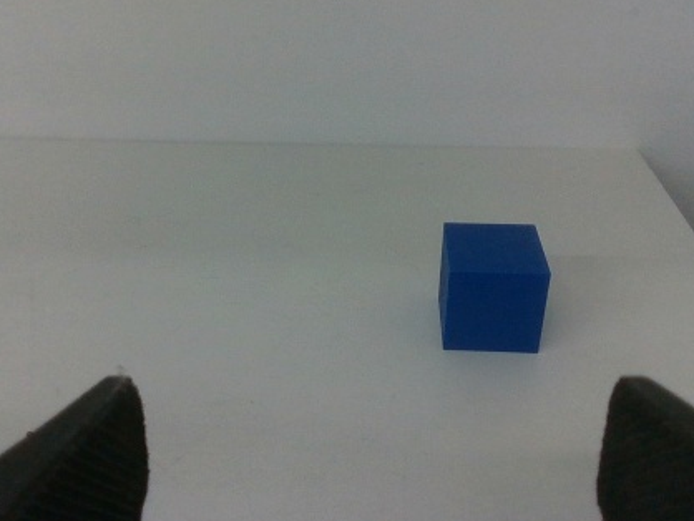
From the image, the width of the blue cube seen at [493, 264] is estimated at 5.1 centimetres.
